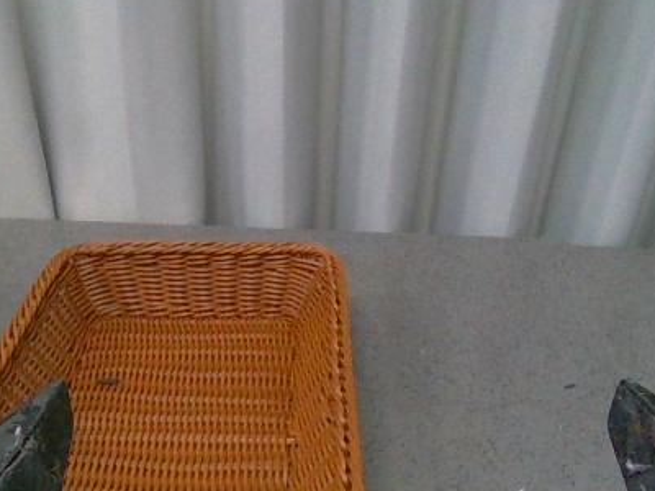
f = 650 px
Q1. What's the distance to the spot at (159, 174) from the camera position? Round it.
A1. Estimated at 69 cm.

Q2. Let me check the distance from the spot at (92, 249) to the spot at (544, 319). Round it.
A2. That's roughly 40 cm.

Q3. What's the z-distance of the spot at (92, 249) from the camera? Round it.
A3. It's 54 cm away.

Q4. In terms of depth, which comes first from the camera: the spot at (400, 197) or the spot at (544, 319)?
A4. The spot at (544, 319) is closest.

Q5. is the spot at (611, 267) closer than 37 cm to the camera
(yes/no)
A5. No.

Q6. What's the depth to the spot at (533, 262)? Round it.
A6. Around 69 cm.

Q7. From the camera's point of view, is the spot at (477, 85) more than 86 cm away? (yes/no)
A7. No.

